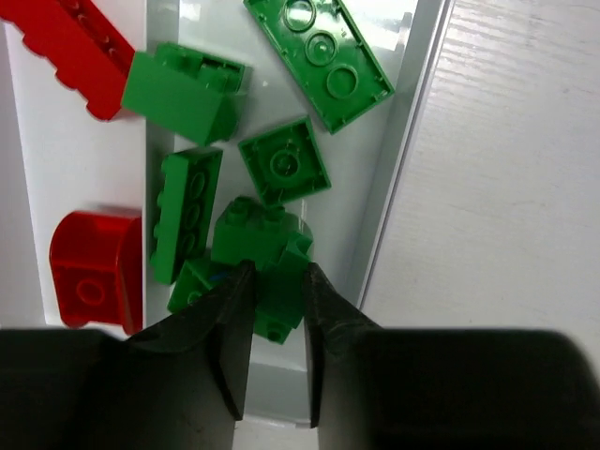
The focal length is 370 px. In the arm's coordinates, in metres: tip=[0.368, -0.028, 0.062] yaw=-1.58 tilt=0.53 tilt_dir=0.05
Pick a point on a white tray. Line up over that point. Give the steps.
White tray: at (67, 161)
Spot straight below the gripper: (279, 269)
Gap right in the picture: about -0.113 m
Gap up in the picture: about 0.035 m
Picture right, in the arm's axes = (cos(yaw), sin(yaw)) = (cos(-1.58), sin(-1.58)) = (-0.009, -1.000)
Picture up, in the arm's axes = (-sin(yaw), cos(yaw)) = (1.000, -0.009)
Move = gap right * picture right + gap up * picture up = -0.113 * (-0.009, -1.000) + 0.035 * (1.000, -0.009) = (0.036, 0.113) m
Target = tip + move = (0.368, -0.028) + (0.036, 0.113) = (0.404, 0.085) m
Distance to move = sqrt(0.036^2 + 0.113^2) = 0.119 m
Lined up already (within 0.02 m)? 0.119 >= 0.02, so no
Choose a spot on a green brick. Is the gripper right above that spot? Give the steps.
Green brick: at (315, 37)
Spot straight below the gripper: (279, 269)
Gap right in the picture: about 0.013 m
Gap up in the picture: about 0.089 m
Picture right, in the arm's axes = (cos(yaw), sin(yaw)) = (cos(-1.58), sin(-1.58)) = (-0.009, -1.000)
Picture up, in the arm's axes = (-sin(yaw), cos(yaw)) = (1.000, -0.009)
Move = gap right * picture right + gap up * picture up = 0.013 * (-0.009, -1.000) + 0.089 * (1.000, -0.009) = (0.089, -0.014) m
Target = tip + move = (0.368, -0.028) + (0.089, -0.014) = (0.457, -0.042) m
Distance to move = sqrt(0.089^2 + (-0.014)^2) = 0.090 m
Lined up (within 0.02 m)? 0.090 >= 0.02, so no
